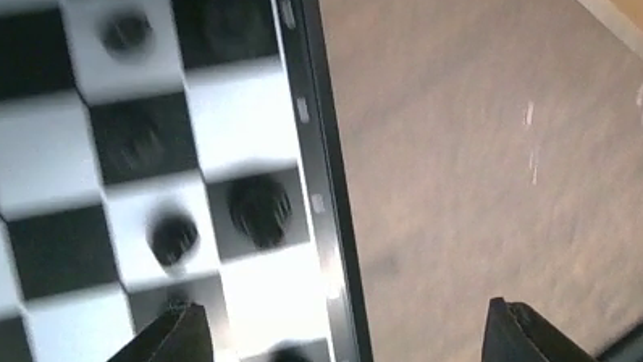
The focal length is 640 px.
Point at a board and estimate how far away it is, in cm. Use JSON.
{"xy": [78, 120], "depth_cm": 19.8}
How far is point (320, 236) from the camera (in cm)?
21.8
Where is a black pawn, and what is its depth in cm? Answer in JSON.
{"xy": [259, 201], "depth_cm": 20.7}
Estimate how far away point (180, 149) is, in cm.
20.5
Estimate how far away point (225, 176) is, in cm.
20.9
